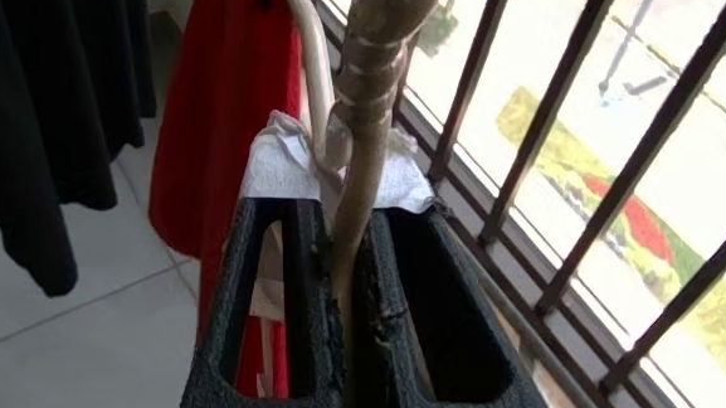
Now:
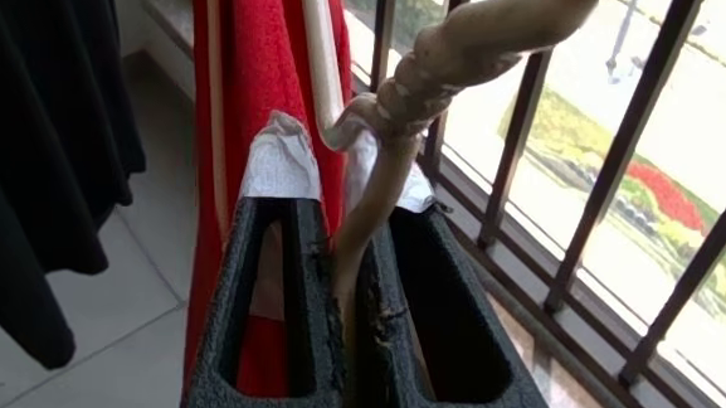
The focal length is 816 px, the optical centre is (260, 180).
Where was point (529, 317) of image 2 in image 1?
[519, 317]
